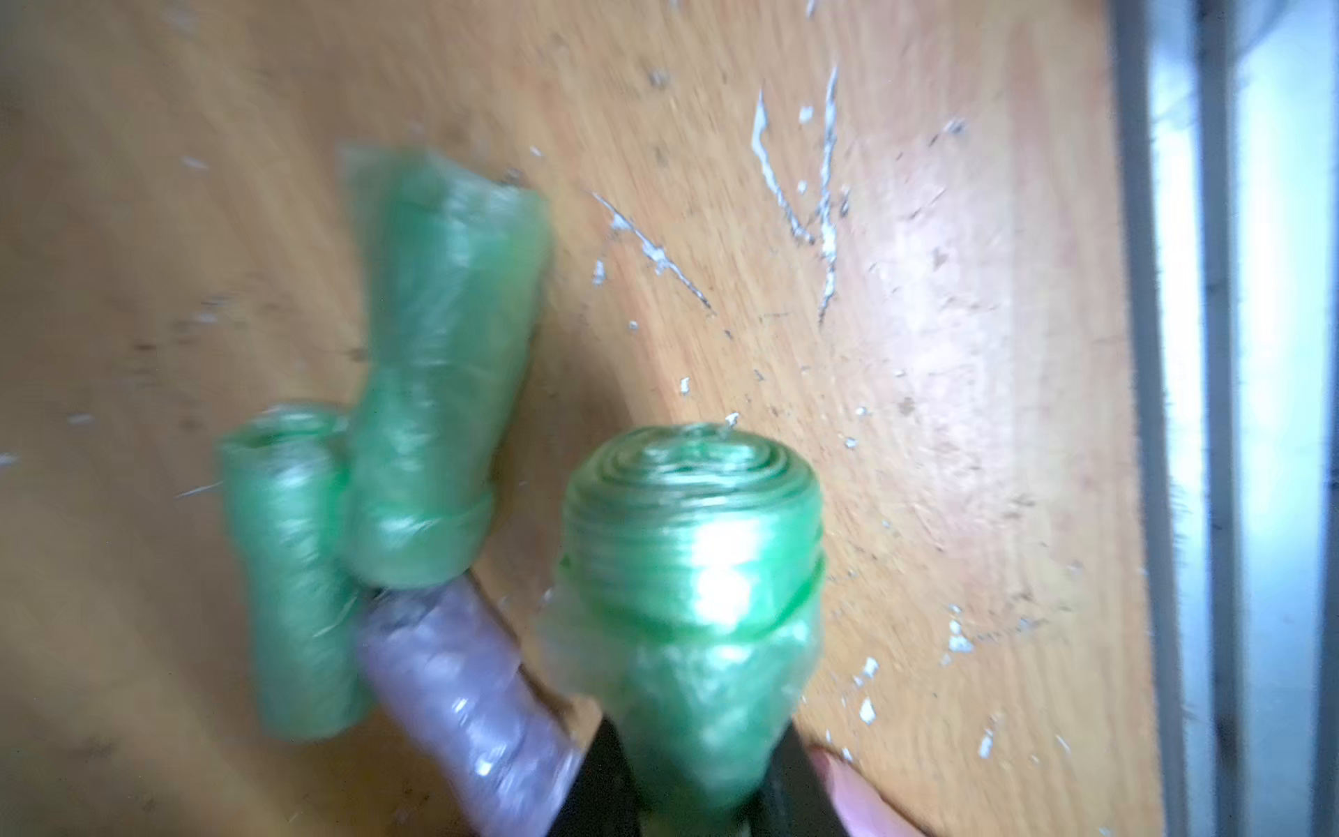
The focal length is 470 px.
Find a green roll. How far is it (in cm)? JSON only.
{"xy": [281, 460], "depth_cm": 12.9}
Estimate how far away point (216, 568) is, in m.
0.178
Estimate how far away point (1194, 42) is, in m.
0.113
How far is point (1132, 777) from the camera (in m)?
0.173
